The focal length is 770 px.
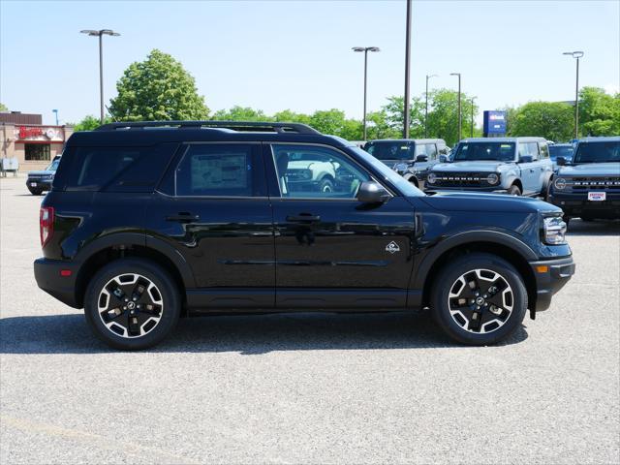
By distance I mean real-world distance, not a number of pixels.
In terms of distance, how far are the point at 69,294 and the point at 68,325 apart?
3.29ft

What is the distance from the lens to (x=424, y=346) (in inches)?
244

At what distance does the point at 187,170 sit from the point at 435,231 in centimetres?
204

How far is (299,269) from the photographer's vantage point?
239 inches

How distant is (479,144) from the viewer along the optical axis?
1836 centimetres

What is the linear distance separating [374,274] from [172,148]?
6.27 ft

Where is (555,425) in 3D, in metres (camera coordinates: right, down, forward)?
(1.38, 1.08, 4.30)

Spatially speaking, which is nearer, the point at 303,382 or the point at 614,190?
the point at 303,382

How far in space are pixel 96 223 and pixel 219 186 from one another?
1018mm

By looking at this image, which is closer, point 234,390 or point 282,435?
point 282,435

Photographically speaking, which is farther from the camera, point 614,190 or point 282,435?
point 614,190

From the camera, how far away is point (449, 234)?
6070mm

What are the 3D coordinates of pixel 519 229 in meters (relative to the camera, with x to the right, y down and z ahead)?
(1.68, -0.03, 6.14)

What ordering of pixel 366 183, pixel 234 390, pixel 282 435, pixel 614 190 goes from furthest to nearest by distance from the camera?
pixel 614 190
pixel 366 183
pixel 234 390
pixel 282 435

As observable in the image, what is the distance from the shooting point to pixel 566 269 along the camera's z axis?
20.4 feet

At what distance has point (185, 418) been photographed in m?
4.45

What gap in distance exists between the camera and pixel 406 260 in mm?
6070

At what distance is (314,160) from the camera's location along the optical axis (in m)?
6.21

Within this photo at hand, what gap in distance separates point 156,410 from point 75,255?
1.98 meters

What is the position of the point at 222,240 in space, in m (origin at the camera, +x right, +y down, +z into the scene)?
(-0.69, 0.06, 6.06)

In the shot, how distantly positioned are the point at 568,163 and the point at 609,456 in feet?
44.0

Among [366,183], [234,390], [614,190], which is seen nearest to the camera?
[234,390]

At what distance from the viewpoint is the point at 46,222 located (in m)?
6.18
